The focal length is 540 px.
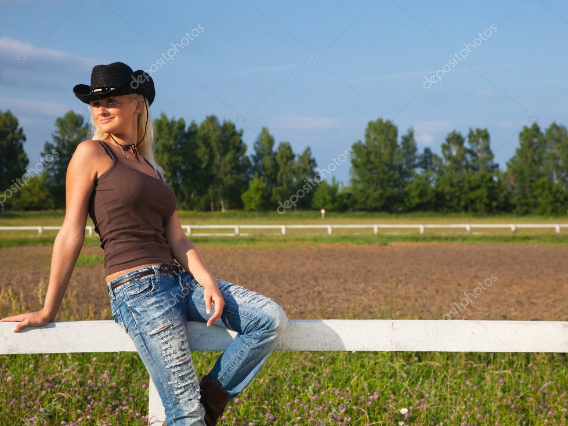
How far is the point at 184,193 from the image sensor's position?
171 feet

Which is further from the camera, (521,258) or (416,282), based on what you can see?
(521,258)

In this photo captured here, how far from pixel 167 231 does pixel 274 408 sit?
4.12 ft

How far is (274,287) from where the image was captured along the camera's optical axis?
391 inches

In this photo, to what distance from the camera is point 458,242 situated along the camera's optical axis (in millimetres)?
23735

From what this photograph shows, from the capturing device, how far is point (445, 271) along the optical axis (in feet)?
42.9

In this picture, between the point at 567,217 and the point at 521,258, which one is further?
the point at 567,217

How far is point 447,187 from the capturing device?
48.0 m

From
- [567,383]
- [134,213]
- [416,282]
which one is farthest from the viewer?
[416,282]

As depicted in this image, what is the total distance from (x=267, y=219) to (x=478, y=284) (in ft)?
103

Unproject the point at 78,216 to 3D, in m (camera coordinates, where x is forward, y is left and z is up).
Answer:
(1.96, 0.74, -0.01)

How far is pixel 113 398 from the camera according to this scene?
10.1 ft

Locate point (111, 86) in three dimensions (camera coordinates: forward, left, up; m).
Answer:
(2.14, 0.68, 0.50)

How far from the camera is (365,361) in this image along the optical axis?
12.1 ft

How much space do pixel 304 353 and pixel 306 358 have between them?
143 millimetres

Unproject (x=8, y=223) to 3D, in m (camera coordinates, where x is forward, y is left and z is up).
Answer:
(36.62, 18.58, -0.72)

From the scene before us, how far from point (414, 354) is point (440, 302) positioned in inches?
177

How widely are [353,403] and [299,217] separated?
1606 inches

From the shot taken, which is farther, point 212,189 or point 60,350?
point 212,189

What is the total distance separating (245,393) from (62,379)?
1068 millimetres

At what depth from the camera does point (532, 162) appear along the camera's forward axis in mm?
54116

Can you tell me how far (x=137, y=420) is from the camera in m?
2.71

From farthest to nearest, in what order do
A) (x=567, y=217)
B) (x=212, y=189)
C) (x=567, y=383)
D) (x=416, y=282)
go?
(x=212, y=189) > (x=567, y=217) > (x=416, y=282) > (x=567, y=383)
